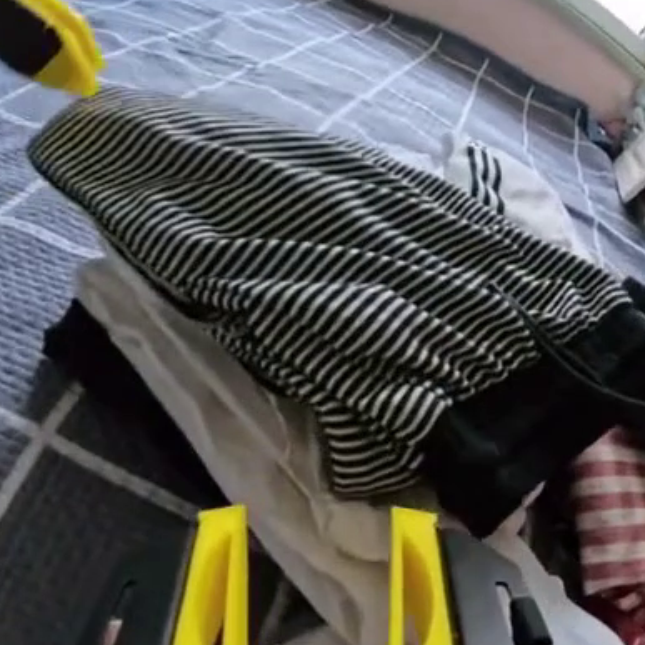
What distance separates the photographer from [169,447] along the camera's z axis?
0.269 meters

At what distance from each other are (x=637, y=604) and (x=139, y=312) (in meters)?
0.393

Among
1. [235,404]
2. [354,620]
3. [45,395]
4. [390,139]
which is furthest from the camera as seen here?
[390,139]

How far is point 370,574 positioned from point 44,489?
0.614 ft

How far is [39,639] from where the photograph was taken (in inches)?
6.77

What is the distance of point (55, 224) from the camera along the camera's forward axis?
1.203ft

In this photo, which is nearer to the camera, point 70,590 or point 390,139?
point 70,590

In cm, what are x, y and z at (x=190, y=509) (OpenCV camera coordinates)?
(-7.7, 10.2, 24.8)

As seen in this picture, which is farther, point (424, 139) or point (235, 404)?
point (424, 139)

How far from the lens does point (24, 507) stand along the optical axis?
216mm

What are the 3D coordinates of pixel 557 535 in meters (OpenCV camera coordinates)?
(0.180, 0.147, 0.300)

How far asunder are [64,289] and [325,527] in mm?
261

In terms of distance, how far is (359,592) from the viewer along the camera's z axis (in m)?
0.174

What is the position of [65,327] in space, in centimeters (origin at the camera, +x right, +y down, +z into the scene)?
(-15.1, -0.7, 26.6)

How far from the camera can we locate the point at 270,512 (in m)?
0.195

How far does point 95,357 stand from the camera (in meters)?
0.266

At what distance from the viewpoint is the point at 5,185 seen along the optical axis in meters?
0.384

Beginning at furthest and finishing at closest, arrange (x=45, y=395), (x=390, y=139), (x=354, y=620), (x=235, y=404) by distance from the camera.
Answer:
(x=390, y=139) > (x=45, y=395) > (x=235, y=404) > (x=354, y=620)

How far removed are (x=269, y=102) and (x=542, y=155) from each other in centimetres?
68.5

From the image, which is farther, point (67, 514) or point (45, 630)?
point (67, 514)

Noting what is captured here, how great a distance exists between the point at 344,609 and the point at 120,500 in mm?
142

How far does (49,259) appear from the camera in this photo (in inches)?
13.46

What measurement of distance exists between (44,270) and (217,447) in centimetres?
22.7
